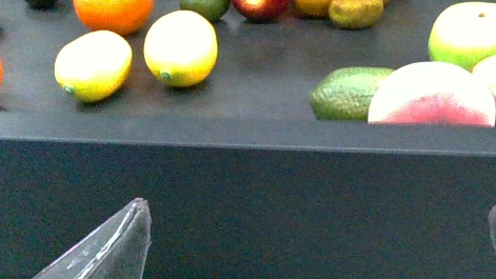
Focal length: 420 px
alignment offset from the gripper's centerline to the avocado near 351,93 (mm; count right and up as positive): (41, -65)
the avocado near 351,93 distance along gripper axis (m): 0.198
